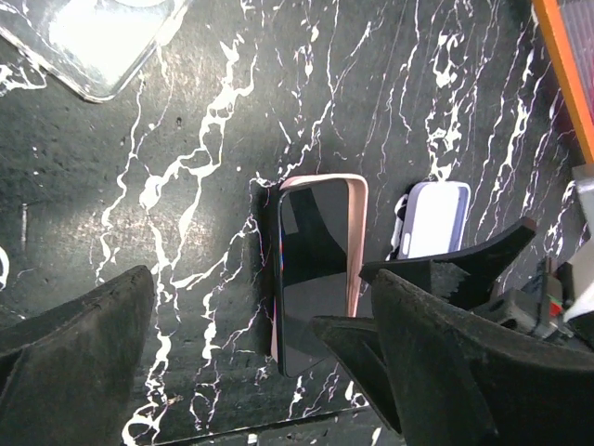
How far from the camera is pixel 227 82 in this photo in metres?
0.240

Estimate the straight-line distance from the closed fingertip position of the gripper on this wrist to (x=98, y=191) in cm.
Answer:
12.4

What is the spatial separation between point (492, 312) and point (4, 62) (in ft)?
0.820

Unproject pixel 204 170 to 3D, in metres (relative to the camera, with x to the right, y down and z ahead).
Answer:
(-0.058, -0.033, 0.247)

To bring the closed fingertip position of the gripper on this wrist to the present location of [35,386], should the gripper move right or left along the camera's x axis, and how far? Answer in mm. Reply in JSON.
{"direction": "left", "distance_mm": 35}

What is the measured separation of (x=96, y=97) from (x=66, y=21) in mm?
37

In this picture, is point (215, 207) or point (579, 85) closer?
point (215, 207)

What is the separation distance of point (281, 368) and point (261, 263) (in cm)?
8.8

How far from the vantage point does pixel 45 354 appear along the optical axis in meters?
0.073

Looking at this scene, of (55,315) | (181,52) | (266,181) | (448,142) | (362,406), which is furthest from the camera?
(362,406)

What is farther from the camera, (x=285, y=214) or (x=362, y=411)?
(x=362, y=411)

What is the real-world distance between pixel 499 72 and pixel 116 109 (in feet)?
1.108

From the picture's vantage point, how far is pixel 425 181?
0.364 m

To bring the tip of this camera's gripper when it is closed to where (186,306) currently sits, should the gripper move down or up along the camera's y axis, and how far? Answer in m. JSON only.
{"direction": "down", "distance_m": 0.037}

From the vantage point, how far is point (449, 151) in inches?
14.61

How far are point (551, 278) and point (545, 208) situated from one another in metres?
0.335

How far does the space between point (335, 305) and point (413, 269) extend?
0.251ft

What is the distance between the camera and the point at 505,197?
0.441 m

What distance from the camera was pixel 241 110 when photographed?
25.0cm

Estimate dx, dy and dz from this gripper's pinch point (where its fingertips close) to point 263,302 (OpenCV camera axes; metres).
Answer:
(-0.012, 0.041, 0.152)

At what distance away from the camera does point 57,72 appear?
18.9 centimetres

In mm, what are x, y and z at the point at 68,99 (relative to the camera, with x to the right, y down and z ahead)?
(-117, -63, 196)

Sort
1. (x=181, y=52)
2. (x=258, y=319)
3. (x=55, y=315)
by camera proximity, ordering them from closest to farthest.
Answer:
(x=55, y=315), (x=181, y=52), (x=258, y=319)

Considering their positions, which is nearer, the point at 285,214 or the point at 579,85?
the point at 285,214

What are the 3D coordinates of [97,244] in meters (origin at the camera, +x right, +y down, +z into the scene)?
(-0.115, 0.013, 0.223)

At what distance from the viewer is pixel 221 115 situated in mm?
244

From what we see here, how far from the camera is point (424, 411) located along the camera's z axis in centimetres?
10.2
